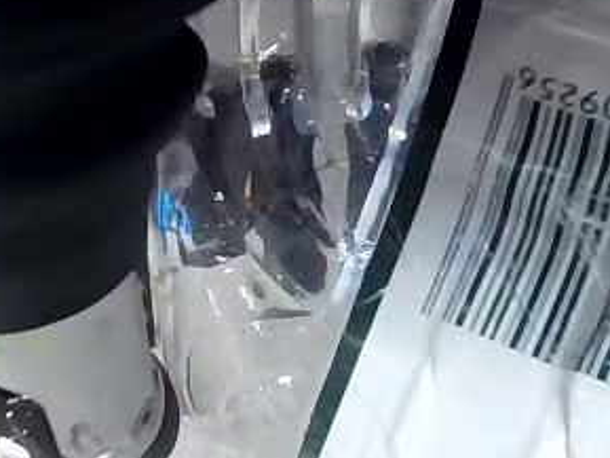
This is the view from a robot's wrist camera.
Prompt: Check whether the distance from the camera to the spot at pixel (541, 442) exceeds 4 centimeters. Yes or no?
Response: Yes.

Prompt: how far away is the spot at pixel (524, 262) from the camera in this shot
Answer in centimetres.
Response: 7.7

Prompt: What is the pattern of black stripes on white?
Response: It is a printed barcode.

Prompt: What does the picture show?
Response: A close-up of clear, shiny plastic holding dark items, with a white barcode label on the right and a black and white object on the left.

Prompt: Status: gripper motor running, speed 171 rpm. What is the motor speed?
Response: The gripper motor speed is 171 rpm.

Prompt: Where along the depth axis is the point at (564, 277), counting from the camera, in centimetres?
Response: 7.7

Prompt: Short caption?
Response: Barcode label beside clear plastic packaging

